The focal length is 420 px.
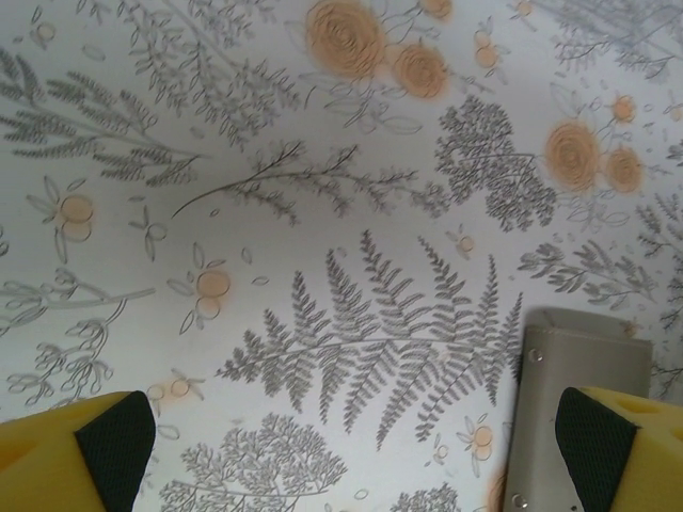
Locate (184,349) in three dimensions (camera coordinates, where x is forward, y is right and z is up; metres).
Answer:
(0.168, -0.065, -0.037)

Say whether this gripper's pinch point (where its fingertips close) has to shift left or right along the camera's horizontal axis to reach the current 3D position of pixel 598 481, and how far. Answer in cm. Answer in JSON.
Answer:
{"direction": "right", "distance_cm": 4.7}

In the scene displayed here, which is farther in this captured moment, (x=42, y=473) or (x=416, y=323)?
(x=416, y=323)

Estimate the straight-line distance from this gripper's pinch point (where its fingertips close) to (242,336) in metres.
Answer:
0.09

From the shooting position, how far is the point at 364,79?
0.651 ft

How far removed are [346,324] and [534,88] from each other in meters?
0.17

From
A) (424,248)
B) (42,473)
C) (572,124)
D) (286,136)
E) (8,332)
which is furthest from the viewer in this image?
(572,124)

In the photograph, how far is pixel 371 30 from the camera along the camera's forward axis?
201mm

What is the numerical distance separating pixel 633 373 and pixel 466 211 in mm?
129

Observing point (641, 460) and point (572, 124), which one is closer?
point (641, 460)

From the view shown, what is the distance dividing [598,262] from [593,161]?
0.06 metres

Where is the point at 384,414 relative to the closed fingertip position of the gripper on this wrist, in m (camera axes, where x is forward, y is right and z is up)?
(0.102, 0.017, -0.040)

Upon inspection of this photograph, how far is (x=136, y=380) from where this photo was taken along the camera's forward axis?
161 mm

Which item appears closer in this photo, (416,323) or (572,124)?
(416,323)

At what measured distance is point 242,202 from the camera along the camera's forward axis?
0.582ft

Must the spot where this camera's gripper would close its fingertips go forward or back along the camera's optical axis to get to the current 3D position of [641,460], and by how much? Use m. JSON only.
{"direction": "back", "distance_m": 0.027}

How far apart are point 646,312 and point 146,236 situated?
285 mm

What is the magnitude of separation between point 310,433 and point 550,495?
13.1 centimetres

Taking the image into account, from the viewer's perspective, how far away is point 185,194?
0.17 m

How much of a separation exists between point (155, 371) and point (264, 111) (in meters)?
0.12

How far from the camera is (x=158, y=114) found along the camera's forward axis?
16.7 centimetres

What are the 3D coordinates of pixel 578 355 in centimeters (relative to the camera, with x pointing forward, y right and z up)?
(21.2, 12.0, -5.1)

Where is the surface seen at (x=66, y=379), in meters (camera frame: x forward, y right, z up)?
(0.154, -0.104, -0.046)

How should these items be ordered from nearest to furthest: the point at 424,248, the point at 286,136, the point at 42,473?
the point at 42,473 < the point at 286,136 < the point at 424,248

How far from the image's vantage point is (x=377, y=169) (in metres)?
0.20

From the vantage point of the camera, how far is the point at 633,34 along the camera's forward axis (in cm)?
26.2

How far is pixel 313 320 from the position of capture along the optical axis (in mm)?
186
